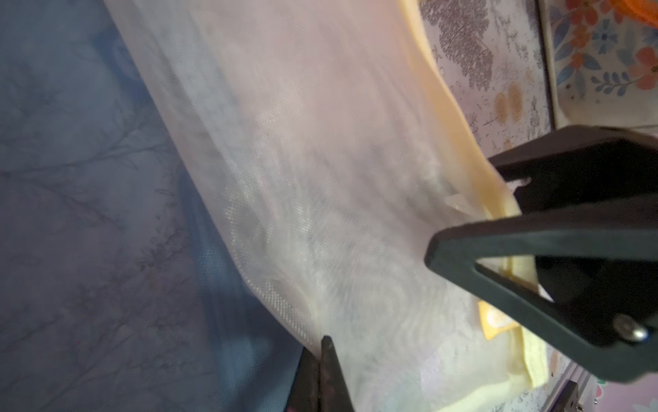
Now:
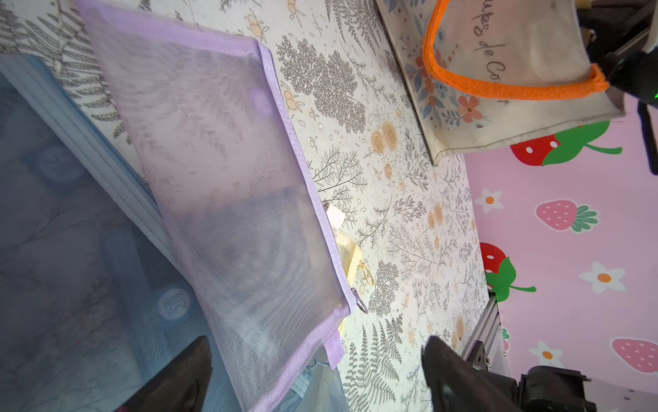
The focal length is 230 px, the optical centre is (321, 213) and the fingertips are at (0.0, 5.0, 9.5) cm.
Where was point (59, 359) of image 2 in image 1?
[122, 325]
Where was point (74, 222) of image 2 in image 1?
[151, 145]
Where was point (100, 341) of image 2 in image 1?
[170, 309]
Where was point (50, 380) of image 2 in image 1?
[111, 350]
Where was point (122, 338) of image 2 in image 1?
[195, 310]
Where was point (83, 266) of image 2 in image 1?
[158, 206]
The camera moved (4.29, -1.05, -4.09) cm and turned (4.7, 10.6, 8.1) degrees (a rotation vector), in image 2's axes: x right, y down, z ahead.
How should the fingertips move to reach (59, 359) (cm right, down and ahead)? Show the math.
In image 1: (122, 325)
Lens distortion: small
With the camera's turn undone = (122, 325) rotated by (-4.7, -10.6, -8.1) degrees = (43, 415)
Disparity in y = 415 - 359 = 56 px
Pixels from centre = 415 - 213 = 202 px
Depth = (focal length × move down - pixels from centre × move ahead) / disparity = (230 × (-1.05) - 202 × (-4.09)) / 56 = (-241.5 - (-826.18)) / 56 = 584.68 / 56 = 10.4 cm
Right of the camera ≈ -11.9 cm
Down from the camera ≈ 6.2 cm
Offset = (right, down, depth) - fingertips = (-11.9, 6.2, 10.4) - (0.0, 5.0, 9.5) = (-11.9, 1.2, 0.9) cm
Is that point where the fingertips would close? no
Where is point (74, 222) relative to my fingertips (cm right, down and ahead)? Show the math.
In image 1: (151, 145)
Lens distortion: small, but non-square pixels can throw off triangulation
Depth ≈ 10.8 cm
Right of the camera = (x - centre x) × depth / focal length = (74 - 321) × 10.8 / 230 = -11.6 cm
Down from the camera = (y - centre y) × depth / focal length = (222 - 213) × 10.8 / 230 = 0.4 cm
Offset = (right, down, depth) - fingertips = (-11.6, 0.4, 10.8) - (0.0, 5.0, 9.5) = (-11.6, -4.6, 1.3) cm
Is that point where the fingertips would close? no
